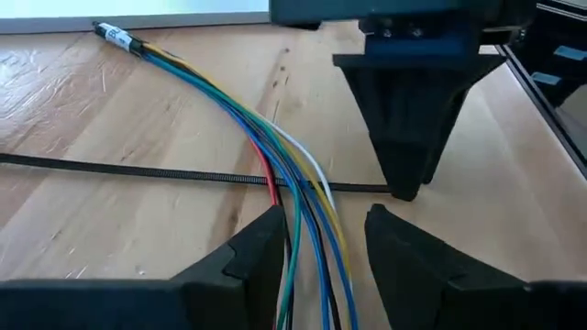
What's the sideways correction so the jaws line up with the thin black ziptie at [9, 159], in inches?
It comes to 5.5in to the left.

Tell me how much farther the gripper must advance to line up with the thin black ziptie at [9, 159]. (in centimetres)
The thin black ziptie at [9, 159]: 2.8cm.

